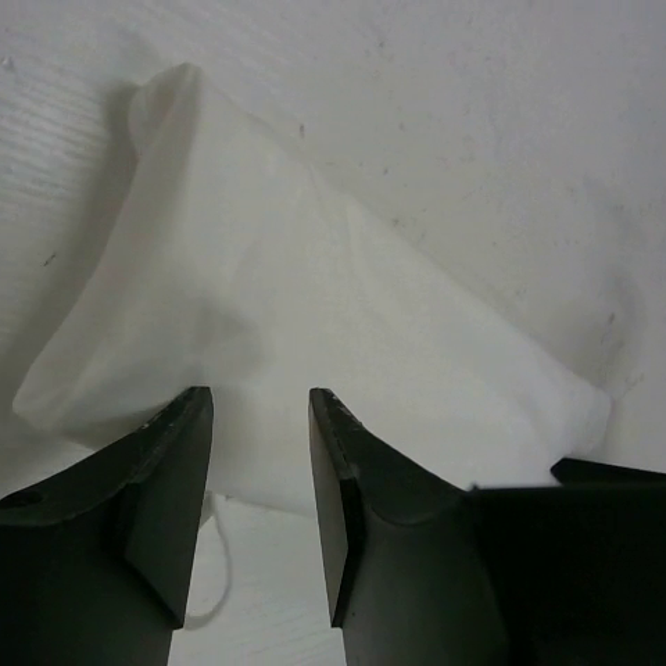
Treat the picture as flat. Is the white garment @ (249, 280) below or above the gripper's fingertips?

above

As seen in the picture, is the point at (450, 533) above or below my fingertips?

below

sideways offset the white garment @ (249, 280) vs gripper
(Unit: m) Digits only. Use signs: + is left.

+0.003

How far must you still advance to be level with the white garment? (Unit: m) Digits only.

0.037

